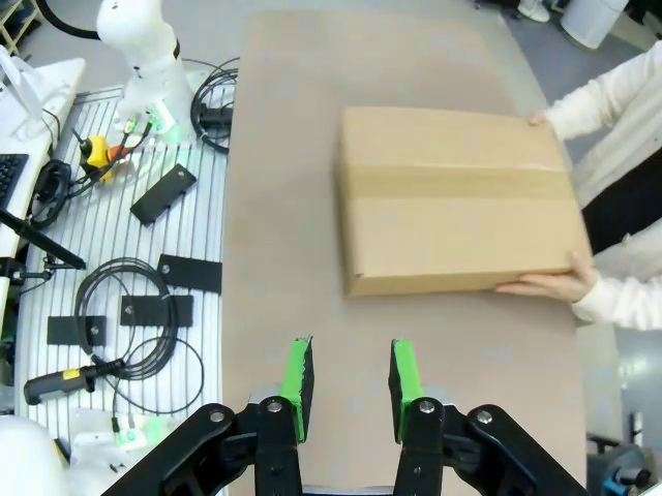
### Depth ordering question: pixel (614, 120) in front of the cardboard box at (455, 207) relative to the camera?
No.

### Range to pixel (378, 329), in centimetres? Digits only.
54.0

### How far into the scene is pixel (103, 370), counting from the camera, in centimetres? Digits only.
57.9

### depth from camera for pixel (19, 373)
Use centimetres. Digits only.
57.0

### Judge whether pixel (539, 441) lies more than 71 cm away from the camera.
No.

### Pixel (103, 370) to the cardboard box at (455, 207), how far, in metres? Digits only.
0.648

